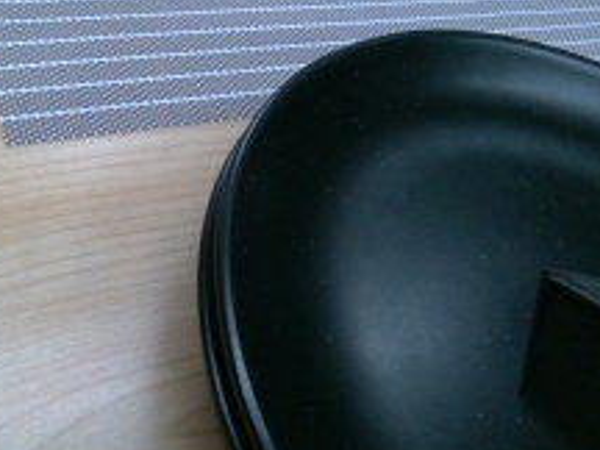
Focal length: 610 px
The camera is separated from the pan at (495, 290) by 7.7 in.
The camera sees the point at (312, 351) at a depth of 6.1 in.
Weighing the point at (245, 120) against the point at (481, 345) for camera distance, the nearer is the point at (481, 345).
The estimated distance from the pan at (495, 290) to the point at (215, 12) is 6.4 in.
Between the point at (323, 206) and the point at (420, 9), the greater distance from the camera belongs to the point at (420, 9).
